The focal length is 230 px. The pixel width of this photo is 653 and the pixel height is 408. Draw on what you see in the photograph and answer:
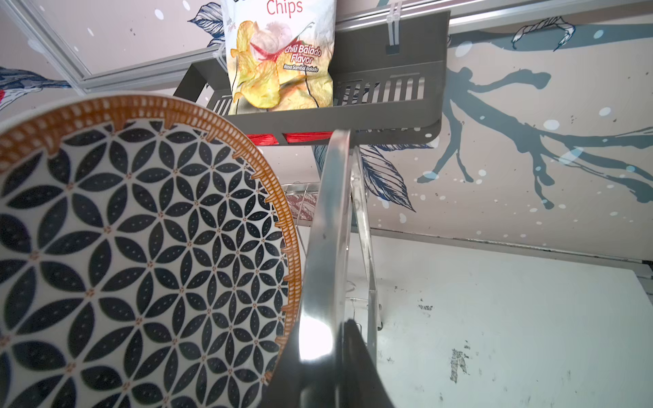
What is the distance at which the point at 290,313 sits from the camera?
7.57 inches

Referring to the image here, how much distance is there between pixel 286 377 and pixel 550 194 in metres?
0.540

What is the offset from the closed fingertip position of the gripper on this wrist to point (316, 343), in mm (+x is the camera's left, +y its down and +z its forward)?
(1, -14, -31)

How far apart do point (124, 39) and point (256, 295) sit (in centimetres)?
60.9

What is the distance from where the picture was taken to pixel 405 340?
16.25 inches

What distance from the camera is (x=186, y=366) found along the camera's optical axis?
12.9cm

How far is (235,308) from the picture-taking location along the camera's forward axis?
162mm

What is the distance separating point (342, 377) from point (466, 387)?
1.361ft

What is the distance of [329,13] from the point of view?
0.826 ft

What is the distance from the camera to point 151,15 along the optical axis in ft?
1.403

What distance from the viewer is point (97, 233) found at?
4.04 inches

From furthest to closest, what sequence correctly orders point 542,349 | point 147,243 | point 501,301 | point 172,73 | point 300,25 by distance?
point 172,73 > point 501,301 > point 542,349 > point 300,25 > point 147,243

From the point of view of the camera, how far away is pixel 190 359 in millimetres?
132

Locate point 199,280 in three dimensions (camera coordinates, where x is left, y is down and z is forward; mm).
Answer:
(79, 47, 143)

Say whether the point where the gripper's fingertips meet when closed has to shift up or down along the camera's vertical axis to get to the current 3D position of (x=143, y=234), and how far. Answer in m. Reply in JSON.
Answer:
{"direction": "up", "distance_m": 0.034}

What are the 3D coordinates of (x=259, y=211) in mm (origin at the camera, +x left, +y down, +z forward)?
(52, 8, 180)

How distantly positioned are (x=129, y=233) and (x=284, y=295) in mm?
116

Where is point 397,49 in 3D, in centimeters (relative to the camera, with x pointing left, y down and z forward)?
(-9.3, -18.3, 29.6)

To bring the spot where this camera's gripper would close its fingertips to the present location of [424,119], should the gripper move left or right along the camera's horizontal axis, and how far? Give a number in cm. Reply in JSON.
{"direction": "right", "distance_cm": 10.1}

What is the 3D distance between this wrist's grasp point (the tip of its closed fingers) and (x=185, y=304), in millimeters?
90

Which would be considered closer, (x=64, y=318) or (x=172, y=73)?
(x=64, y=318)

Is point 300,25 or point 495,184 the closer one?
point 300,25

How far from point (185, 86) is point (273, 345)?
1.347 feet

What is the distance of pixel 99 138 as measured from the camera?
10.1 centimetres

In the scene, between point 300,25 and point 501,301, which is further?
point 501,301

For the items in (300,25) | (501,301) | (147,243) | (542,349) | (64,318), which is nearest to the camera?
(64,318)

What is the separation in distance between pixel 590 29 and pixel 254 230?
0.425 m
